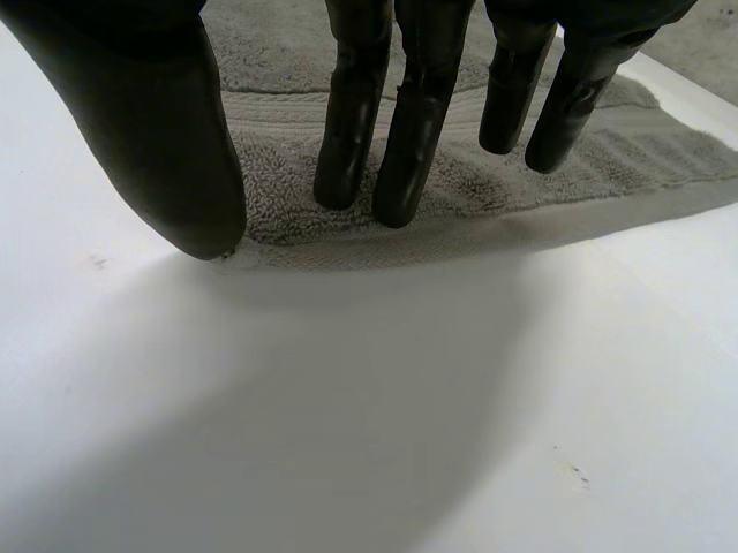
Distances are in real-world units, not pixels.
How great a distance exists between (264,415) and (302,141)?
0.11m

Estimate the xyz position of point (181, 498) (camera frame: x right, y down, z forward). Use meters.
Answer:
(-0.039, 0.048, 0.096)

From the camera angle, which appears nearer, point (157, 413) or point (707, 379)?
point (157, 413)

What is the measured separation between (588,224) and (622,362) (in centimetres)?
7.3

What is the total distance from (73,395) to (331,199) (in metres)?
0.09

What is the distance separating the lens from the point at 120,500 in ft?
0.30

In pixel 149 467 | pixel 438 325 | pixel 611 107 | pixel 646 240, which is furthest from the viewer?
pixel 611 107

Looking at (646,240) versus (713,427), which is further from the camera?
(646,240)

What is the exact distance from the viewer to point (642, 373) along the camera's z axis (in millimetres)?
156

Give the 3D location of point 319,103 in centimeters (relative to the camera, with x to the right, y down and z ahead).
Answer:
(-1.9, -7.3, 19.6)

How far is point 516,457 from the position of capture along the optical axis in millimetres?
123

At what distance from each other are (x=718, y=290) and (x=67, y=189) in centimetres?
25.9

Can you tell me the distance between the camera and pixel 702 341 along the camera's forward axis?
0.17 metres

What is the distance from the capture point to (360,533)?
0.10 metres

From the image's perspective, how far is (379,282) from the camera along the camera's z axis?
14.6cm

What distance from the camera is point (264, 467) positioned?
104mm

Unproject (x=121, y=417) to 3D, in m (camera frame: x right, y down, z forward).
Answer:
(-0.055, 0.033, 0.102)

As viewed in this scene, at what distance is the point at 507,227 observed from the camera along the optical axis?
0.18 meters

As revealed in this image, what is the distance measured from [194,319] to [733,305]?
0.22 metres

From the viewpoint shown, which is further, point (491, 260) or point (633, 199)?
point (633, 199)

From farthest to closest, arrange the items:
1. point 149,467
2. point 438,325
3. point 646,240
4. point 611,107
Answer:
point 611,107, point 646,240, point 438,325, point 149,467

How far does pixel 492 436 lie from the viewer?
125 mm
